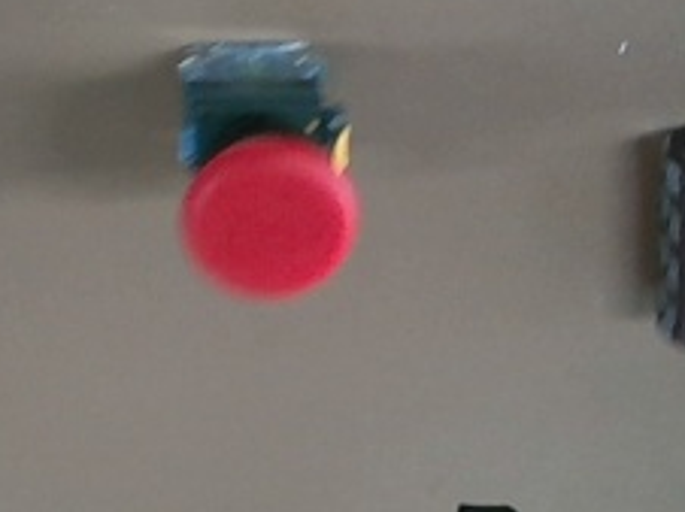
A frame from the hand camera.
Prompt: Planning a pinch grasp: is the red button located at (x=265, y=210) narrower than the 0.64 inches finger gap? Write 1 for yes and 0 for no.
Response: 0

